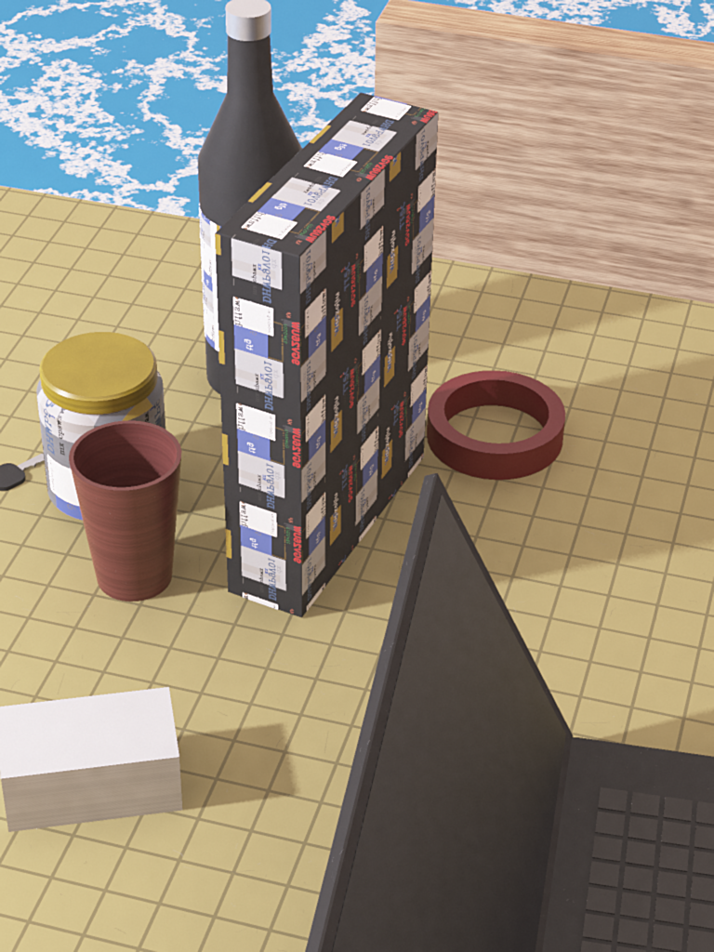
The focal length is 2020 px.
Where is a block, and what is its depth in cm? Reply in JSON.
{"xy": [89, 759], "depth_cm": 115.9}
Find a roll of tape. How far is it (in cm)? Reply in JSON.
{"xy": [492, 454], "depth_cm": 141.9}
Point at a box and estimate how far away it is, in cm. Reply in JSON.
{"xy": [324, 348], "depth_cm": 121.8}
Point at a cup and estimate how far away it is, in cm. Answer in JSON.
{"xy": [128, 514], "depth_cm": 127.1}
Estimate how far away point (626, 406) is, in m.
1.502
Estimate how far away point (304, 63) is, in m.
3.277
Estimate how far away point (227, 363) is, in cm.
121.6
